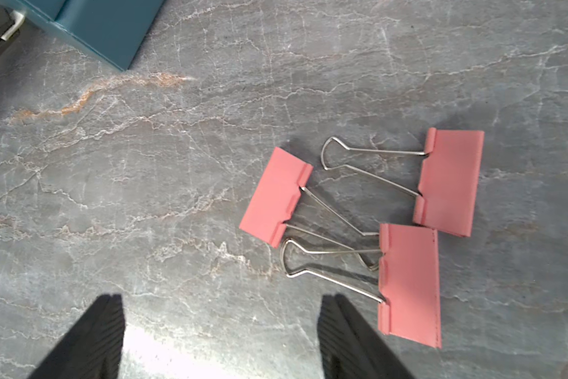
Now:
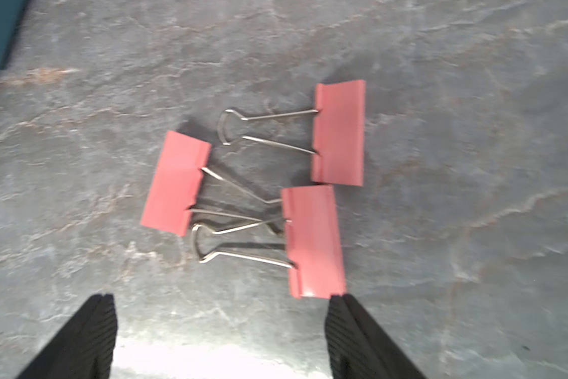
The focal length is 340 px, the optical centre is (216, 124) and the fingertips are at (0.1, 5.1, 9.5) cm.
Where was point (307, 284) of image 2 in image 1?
[397, 325]
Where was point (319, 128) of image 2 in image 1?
[426, 171]
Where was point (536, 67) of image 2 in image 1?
out of view
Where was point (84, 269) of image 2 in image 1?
[176, 257]
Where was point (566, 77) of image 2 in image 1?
out of view
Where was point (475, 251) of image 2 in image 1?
out of view
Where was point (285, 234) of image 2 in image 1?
[379, 268]
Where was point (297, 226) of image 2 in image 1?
[393, 264]
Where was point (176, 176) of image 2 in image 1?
[276, 190]
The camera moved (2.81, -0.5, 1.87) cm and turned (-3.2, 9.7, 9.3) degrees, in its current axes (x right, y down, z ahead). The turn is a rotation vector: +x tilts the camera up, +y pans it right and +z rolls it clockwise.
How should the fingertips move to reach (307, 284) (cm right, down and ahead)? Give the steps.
Match in image 1: (397, 325)
Lens distortion: small
With the camera's turn undone = (397, 325) rotated by (3.2, -9.7, -9.3) degrees = (350, 262)
Shift in x = 350 − 307 = 43 px
Pixels from centre = 350 − 216 = 134 px
Depth = (focal length × move right − pixels from centre × move ahead) / shift = (340 × 2.81 − 134 × 1.87) / 43 = (955.4 − 250.58) / 43 = 704.82 / 43 = 16.4 cm
Right of the camera ≈ 4.4 cm
Down from the camera ≈ 7.2 cm
From the fingertips = (right, down, depth) − fingertips = (4.4, 7.2, 16.4) − (0.1, 5.1, 9.5) = (4.3, 2.1, 6.9) cm
Between the fingers? no
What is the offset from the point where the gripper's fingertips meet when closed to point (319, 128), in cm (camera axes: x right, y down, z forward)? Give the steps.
Match in image 1: (426, 171)
Lens distortion: small
With the camera's turn undone = (426, 171) rotated by (3.2, -9.7, -9.3) degrees = (356, 122)
Shift in x = 356 − 319 = 37 px
Pixels from centre = 356 − 216 = 140 px
Depth = (focal length × move right − pixels from centre × move ahead) / shift = (340 × 2.81 − 140 × 1.87) / 37 = (955.4 − 261.8) / 37 = 693.6 / 37 = 18.7 cm
Right of the camera = (x − centre x) × depth / focal length = (319 − 216) × 18.7 / 340 = 5.7 cm
Down from the camera = (y − centre y) × depth / focal length = (128 − 124) × 18.7 / 340 = 0.2 cm
From the fingertips = (right, down, depth) − fingertips = (5.7, 0.2, 18.7) − (0.1, 5.1, 9.5) = (5.6, -4.9, 9.2) cm
Between the fingers? no
